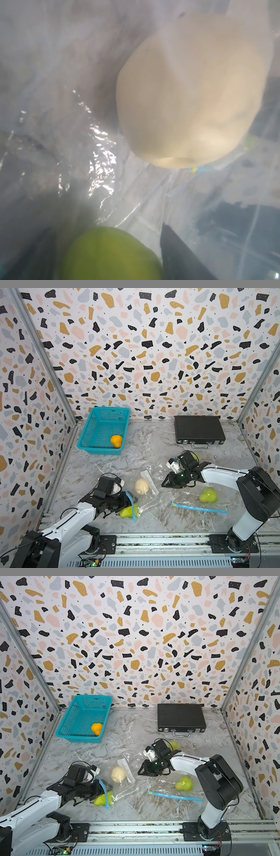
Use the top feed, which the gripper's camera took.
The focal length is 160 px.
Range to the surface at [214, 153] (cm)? 8.8
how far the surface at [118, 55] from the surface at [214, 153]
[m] 0.079
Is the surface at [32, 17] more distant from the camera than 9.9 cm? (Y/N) N
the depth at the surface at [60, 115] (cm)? 7.7
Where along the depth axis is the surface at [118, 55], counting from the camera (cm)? 10.4
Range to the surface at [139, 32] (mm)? 116
